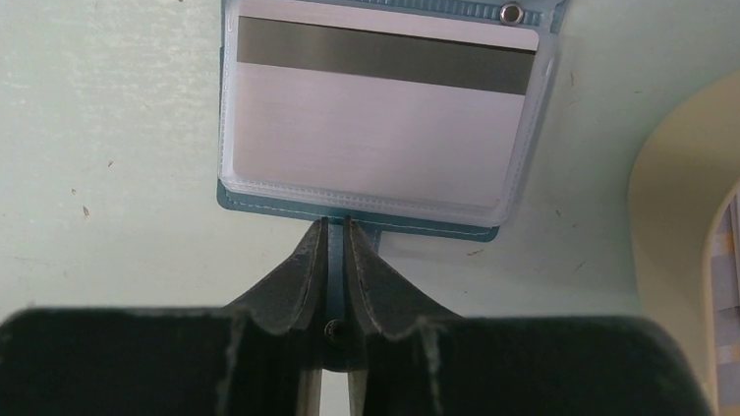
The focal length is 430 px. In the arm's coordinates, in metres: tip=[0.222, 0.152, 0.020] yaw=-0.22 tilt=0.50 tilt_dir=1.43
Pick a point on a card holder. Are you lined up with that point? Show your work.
Card holder: pixel (391, 47)
Where the gripper would land: (335, 212)
Error right in the picture ≈ 0.017 m
Error up in the picture ≈ 0.061 m
Picture right, in the arm's axes = (cos(yaw), sin(yaw)) = (cos(-0.22), sin(-0.22)) = (0.976, -0.218)
Picture up, in the arm's axes = (-sin(yaw), cos(yaw)) = (0.218, 0.976)
Move = error right × picture right + error up × picture up = 0.017 × (0.976, -0.218) + 0.061 × (0.218, 0.976) = (0.030, 0.056) m
New position = tip + move = (0.222, 0.152) + (0.030, 0.056) = (0.252, 0.208) m
Distance to move = √(0.030² + 0.056²) = 0.064 m
Lined up (within 0.02 m)? 0.064 ≥ 0.02, so no
